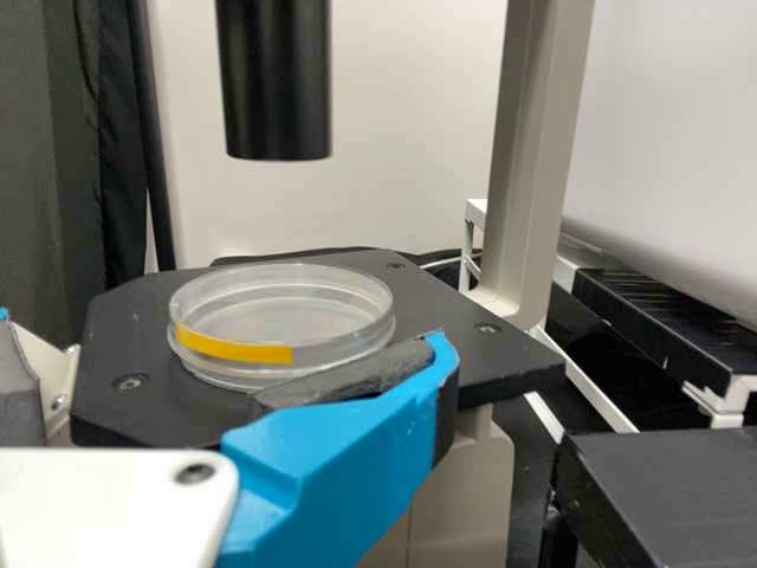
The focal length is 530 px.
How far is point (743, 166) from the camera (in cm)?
27.5
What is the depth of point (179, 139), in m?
0.91
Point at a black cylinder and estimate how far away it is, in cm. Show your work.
Pixel: (275, 83)
Edges: (221, 80), (330, 80)
Size in the image = 330 − 221 = 109 px
Real size ≈ 4.2 cm
Distance = focal length × real size / size in the image = 530 × 4.2 / 109 = 20.4 cm
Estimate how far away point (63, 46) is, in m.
0.83
